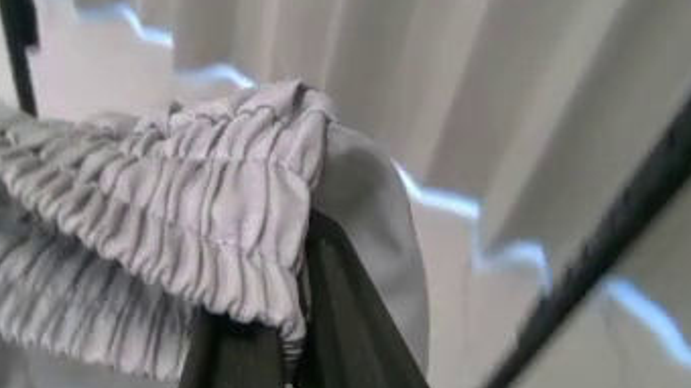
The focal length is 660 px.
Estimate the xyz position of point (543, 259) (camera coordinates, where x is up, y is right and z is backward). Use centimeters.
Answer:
(-13.0, 37.7, -136.5)

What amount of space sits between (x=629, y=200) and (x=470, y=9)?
740mm

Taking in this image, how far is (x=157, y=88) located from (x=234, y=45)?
209 millimetres

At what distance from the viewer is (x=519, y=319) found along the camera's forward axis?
1.276 meters

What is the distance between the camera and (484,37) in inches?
47.41

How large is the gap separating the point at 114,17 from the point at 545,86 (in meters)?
1.112

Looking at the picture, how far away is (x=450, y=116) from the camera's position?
51.99 inches

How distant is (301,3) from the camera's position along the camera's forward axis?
1379 millimetres

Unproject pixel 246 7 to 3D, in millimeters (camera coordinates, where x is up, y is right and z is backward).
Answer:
(417, -225, -1479)

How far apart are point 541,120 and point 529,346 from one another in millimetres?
639

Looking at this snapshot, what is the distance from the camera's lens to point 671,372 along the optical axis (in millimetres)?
1267

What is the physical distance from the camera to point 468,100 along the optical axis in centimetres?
128.9

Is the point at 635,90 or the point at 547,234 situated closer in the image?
the point at 635,90

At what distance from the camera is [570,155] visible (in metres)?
1.203

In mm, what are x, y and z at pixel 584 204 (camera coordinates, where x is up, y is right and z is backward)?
(-21, 409, -1246)

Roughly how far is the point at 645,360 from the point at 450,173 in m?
0.490

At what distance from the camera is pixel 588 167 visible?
1.209 m

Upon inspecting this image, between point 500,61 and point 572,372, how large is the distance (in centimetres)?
55.7

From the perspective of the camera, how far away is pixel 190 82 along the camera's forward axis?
1.575 metres
